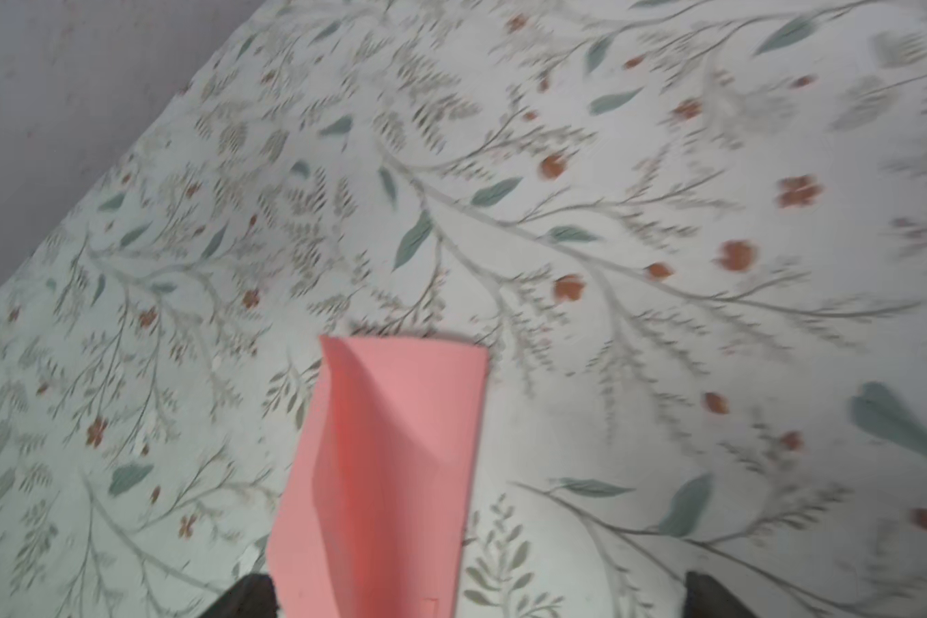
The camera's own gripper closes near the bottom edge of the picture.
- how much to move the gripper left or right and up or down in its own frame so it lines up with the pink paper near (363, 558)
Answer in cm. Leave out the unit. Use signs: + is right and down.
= (-5.0, 8.4)
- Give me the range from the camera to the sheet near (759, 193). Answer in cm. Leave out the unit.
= 21.1
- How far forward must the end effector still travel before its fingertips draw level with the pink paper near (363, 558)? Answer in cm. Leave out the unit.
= 7.9
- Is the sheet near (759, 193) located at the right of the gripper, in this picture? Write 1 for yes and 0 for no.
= 1
